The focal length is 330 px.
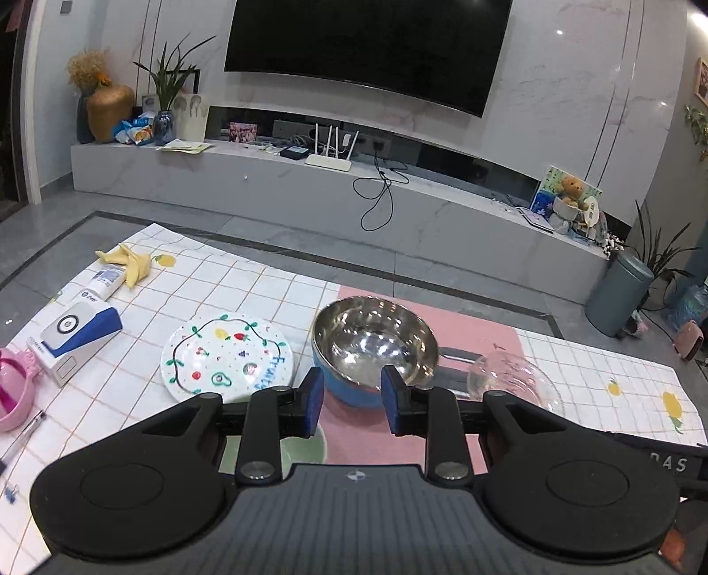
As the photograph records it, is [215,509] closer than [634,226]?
Yes

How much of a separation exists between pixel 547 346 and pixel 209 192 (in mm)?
1468

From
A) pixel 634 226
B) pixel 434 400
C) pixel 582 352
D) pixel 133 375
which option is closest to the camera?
pixel 434 400

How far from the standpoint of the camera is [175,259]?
0.46 meters

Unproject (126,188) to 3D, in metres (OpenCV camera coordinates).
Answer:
(-1.235, -0.584, 1.402)

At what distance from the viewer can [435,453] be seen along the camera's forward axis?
0.219 ft

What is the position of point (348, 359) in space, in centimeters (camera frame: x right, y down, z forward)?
(-0.6, 6.3, 32.8)

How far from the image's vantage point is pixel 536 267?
140.8 cm

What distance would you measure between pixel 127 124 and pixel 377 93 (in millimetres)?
1323

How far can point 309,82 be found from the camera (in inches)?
50.76

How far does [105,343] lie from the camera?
304 mm

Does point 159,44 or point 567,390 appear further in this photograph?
point 159,44

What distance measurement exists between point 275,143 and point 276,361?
4.600 ft

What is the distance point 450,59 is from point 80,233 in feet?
5.95

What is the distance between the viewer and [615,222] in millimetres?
1438

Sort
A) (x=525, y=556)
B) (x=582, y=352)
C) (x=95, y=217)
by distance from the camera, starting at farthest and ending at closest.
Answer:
(x=95, y=217) → (x=582, y=352) → (x=525, y=556)

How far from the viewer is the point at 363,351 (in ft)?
1.11

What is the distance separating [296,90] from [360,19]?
0.46 metres

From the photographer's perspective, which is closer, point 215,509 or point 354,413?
point 215,509

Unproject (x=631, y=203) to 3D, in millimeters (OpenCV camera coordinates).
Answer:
(1586, -535, 1345)

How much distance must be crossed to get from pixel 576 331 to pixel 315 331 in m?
1.44

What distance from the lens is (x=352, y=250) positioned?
1401mm

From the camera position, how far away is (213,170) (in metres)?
1.33
